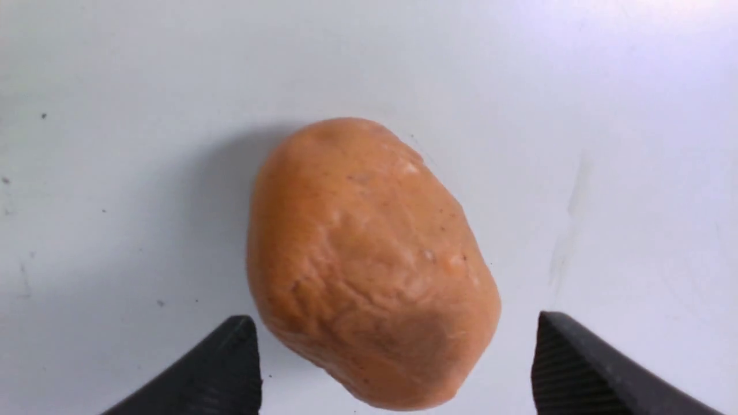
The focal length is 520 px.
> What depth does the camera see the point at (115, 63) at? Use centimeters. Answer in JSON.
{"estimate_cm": 16.1}
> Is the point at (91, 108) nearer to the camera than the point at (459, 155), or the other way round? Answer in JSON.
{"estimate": "point at (91, 108)"}
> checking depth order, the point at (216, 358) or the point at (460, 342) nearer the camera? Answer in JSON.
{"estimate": "point at (216, 358)"}
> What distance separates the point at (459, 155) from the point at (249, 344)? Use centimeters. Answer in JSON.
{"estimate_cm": 11.7}
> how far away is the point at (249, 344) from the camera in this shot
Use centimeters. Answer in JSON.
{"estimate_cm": 10.8}
